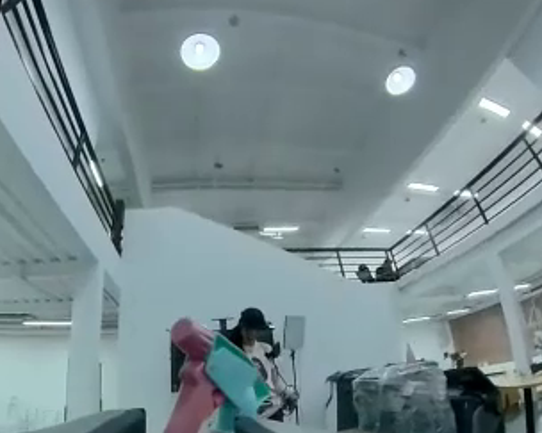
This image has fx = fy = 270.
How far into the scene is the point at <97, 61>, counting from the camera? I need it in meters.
3.23 m
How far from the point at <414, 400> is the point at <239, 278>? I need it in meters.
2.26 m
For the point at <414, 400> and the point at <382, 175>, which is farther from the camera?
the point at <382, 175>
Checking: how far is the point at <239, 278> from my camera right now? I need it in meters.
3.28 m
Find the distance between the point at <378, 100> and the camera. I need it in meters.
5.04 m
